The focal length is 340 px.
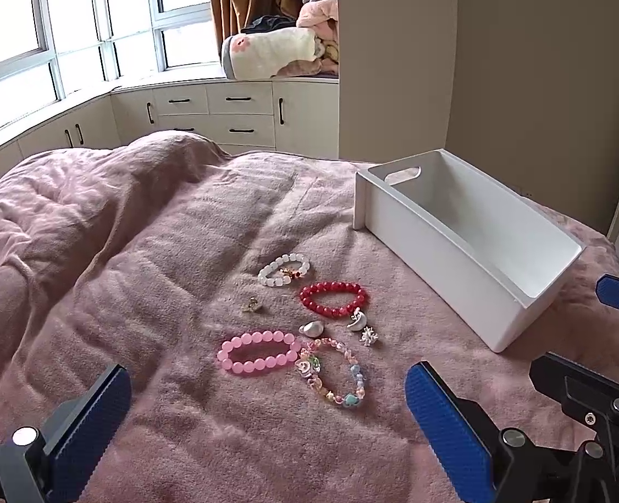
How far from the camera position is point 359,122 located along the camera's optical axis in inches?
43.57

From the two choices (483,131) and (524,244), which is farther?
(483,131)

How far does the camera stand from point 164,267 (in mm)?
421

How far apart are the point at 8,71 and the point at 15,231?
1.870 meters

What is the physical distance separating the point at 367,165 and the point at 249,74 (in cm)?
101.2

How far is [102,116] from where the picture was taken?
1635 mm

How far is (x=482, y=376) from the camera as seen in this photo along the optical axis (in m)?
0.315

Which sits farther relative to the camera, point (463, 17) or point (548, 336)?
point (463, 17)

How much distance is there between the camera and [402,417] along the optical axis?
291 mm

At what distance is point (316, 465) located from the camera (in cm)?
25.1

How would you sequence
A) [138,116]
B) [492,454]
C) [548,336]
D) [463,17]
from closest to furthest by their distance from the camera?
[492,454] → [548,336] → [463,17] → [138,116]

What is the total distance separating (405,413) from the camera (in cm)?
29.4

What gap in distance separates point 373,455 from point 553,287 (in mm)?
262

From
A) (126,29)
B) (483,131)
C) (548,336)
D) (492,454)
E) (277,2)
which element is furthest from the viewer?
(126,29)

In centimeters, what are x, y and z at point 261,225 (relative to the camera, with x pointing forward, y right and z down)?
(52.1, -7.4, -4.1)

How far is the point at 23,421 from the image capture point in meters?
0.218

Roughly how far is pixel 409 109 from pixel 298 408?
1021mm

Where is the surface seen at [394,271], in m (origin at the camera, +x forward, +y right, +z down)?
(0.444, 0.115, 0.026)

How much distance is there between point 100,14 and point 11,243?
101.24 inches

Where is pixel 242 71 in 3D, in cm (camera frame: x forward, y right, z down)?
(138.0, -28.1, -83.4)

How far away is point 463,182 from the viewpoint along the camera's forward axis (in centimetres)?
49.3

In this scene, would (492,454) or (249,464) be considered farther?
(249,464)

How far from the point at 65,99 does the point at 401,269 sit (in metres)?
2.494
